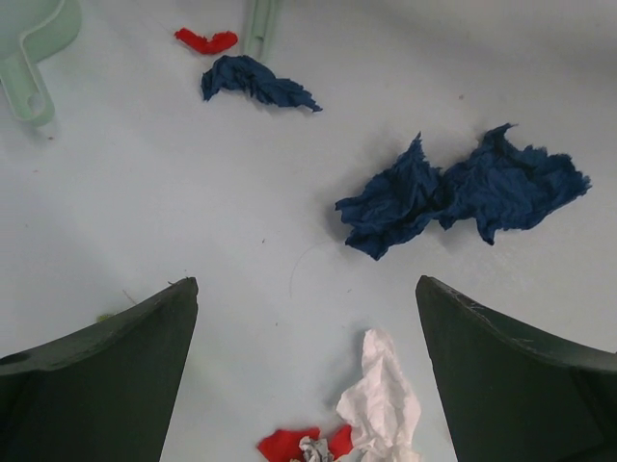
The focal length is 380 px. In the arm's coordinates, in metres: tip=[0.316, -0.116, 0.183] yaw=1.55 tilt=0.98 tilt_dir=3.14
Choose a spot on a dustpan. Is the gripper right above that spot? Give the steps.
Dustpan: at (37, 28)
Where the gripper would land: (314, 274)
Gap right in the image ≈ -0.225 m
Gap up in the image ≈ 0.200 m
Image right, in the arm's axes = (cos(yaw), sin(yaw)) = (cos(1.55), sin(1.55)) = (0.021, 1.000)
Image up, in the arm's axes = (-sin(yaw), cos(yaw)) = (-1.000, 0.021)
Move = gap right × image right + gap up × image up = -0.225 × (0.021, 1.000) + 0.200 × (-1.000, 0.021) = (-0.205, -0.221) m
New position = tip + move = (0.316, -0.116) + (-0.205, -0.221) = (0.111, -0.337) m
Length of the move = √((-0.205)² + (-0.221)²) = 0.301 m
Lined up (within 0.02 m)? 0.301 ≥ 0.02, so no
